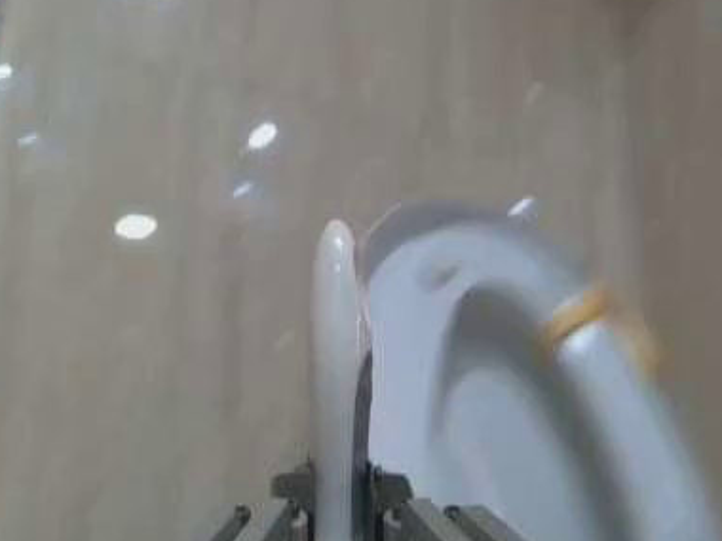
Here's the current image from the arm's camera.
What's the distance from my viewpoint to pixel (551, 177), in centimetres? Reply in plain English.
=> It's about 110.6 centimetres away.
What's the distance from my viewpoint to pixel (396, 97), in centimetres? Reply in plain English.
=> I'd say 102.0 centimetres.
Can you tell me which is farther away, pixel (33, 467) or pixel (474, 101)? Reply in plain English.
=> Looks like pixel (474, 101).
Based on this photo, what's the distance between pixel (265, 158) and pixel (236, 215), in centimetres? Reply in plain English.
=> About 8.2 centimetres apart.
